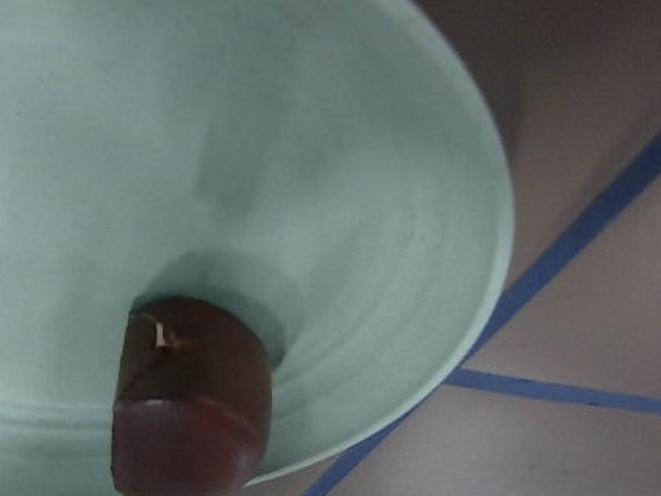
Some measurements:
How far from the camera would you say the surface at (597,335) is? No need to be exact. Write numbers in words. Two hundred thirty-three millimetres
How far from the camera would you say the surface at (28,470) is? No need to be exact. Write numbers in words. Two hundred sixteen millimetres
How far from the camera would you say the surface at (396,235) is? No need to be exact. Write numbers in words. One hundred sixty-eight millimetres
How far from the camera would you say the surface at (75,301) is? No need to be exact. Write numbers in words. One hundred eighty millimetres
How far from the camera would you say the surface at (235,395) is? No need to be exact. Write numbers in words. One hundred seventy-one millimetres
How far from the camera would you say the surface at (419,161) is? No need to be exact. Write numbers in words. One hundred forty-eight millimetres
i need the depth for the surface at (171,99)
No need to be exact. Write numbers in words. One hundred forty-one millimetres
